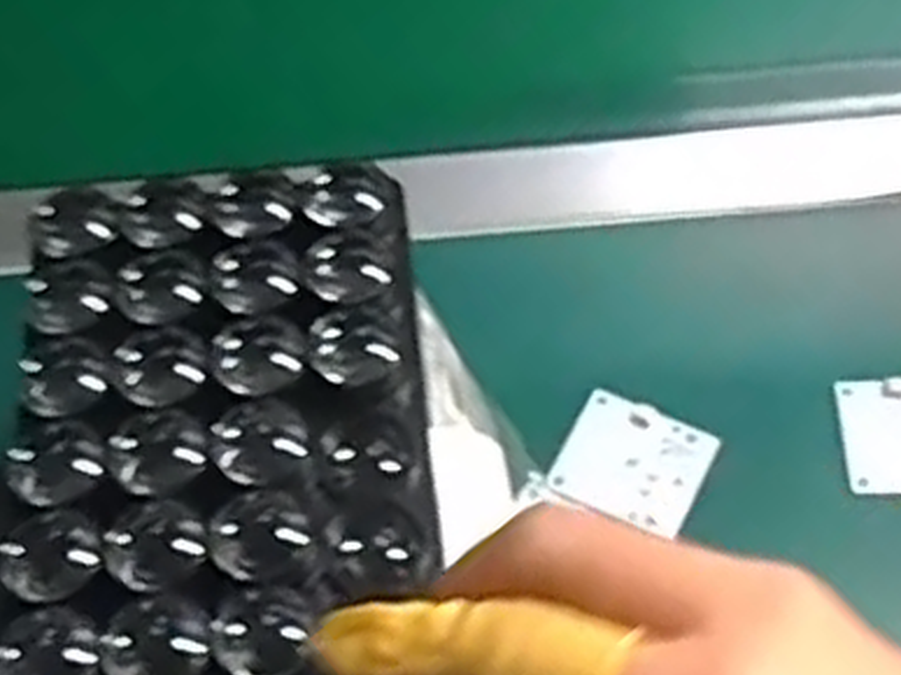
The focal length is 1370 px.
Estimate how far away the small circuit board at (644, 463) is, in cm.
47.9
